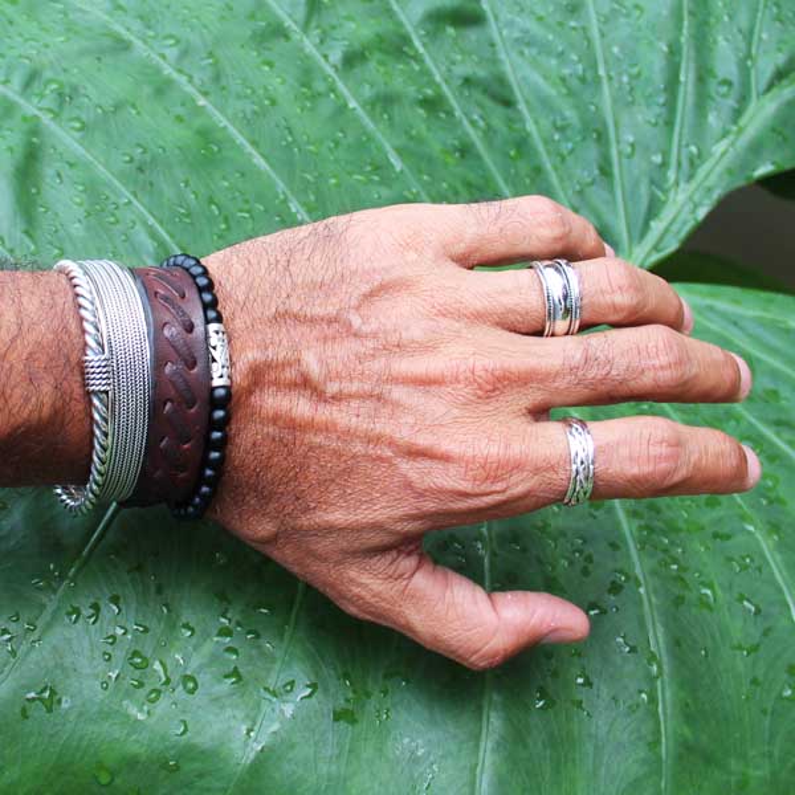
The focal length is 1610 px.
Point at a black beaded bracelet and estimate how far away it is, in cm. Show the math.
Position in the image: (216, 390)
Edges: (195, 257), (200, 517)
Span in the image = √((200 - 195)² + (517 - 257)²) = 260 px
Physical span ≈ 7.5 cm
Distance = focal length × physical span / span in the image = 1610 × 7.5 / 260 = 46.4 cm
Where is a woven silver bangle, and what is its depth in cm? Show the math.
Position in the image: (111, 379)
Edges: (106, 260), (111, 498)
Span in the image = √((111 - 106)² + (498 - 260)²) = 238 px
Physical span ≈ 6.7 cm
Distance = focal length × physical span / span in the image = 1610 × 6.7 / 238 = 45.3 cm
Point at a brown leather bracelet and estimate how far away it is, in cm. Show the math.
Position in the image: (175, 387)
Edges: (172, 504), (175, 268)
Span in the image = √((175 - 172)² + (504 - 268)²) = 236 px
Physical span ≈ 6.7 cm
Distance = focal length × physical span / span in the image = 1610 × 6.7 / 236 = 45.7 cm
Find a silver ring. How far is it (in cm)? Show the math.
Position in the image: (579, 461)
Edges: (579, 420), (579, 502)
Span in the image = 502 - 420 = 82 px
Physical span ≈ 2.3 cm
Distance = focal length × physical span / span in the image = 1610 × 2.3 / 82 = 45.2 cm
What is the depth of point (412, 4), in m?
0.616
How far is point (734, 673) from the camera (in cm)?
51.3
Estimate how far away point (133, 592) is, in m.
0.488
